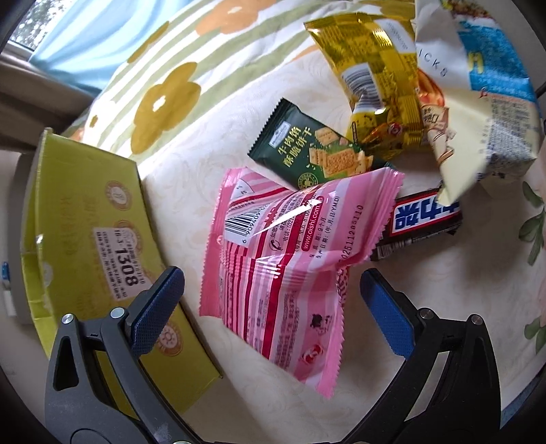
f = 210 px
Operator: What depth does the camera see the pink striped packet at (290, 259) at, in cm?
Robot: 9 centimeters
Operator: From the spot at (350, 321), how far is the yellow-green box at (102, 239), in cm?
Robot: 20 centimeters
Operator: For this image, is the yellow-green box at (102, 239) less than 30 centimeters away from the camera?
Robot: yes
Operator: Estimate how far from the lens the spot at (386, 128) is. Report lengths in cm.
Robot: 11 centimeters
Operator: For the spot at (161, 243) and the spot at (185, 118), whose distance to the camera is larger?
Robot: the spot at (185, 118)
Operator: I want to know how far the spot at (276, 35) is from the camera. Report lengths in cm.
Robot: 40 centimeters
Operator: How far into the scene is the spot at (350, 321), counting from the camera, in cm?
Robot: 13 centimeters
